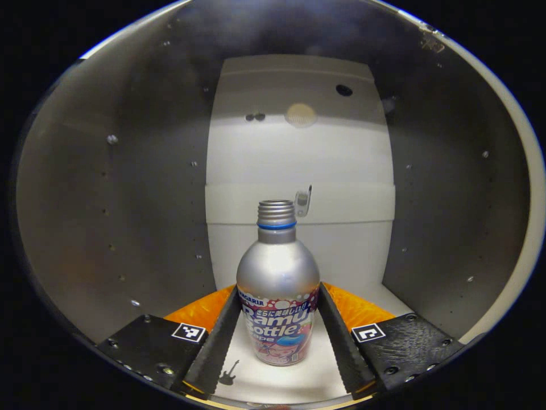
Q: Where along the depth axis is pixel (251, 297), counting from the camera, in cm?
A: About 10.2 centimeters.
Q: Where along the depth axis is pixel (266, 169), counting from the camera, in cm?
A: About 28.4 centimeters.
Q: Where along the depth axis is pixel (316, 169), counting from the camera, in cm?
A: About 28.0 centimeters.
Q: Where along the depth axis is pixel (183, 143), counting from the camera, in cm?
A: About 21.3 centimeters.
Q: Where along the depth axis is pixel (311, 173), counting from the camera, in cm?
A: About 28.0 centimeters.
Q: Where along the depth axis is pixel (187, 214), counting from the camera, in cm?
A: About 23.5 centimeters.
